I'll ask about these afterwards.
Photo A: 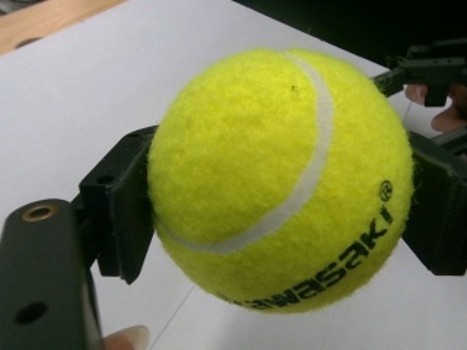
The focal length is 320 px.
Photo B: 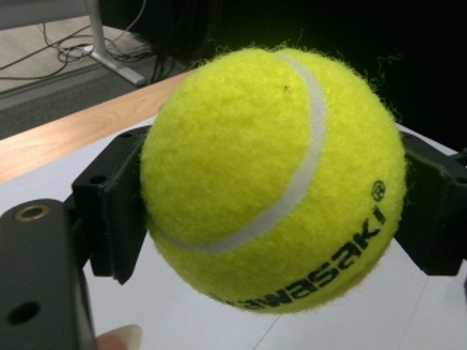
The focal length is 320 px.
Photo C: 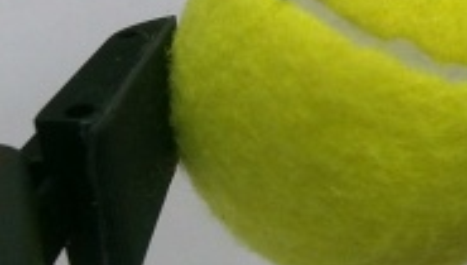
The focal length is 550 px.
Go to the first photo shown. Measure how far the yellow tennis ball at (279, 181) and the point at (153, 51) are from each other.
37.6 centimeters
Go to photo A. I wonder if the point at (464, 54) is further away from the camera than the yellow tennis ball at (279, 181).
yep
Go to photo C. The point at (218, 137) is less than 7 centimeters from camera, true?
nope
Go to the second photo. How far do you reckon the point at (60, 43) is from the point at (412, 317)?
239.0 centimeters
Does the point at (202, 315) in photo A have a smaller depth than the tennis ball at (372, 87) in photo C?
nope
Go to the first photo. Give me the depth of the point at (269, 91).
5.4 centimeters
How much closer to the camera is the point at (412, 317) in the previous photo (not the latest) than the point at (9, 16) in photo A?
12.7 centimeters
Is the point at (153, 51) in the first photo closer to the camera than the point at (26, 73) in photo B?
yep
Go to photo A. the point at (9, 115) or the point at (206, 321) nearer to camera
the point at (206, 321)
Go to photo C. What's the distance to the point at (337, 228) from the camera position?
8.1 centimeters
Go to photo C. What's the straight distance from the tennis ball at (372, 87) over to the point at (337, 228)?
2.2 centimeters
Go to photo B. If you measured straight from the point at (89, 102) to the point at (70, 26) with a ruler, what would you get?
102.2 centimeters
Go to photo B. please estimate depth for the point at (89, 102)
161.9 centimeters
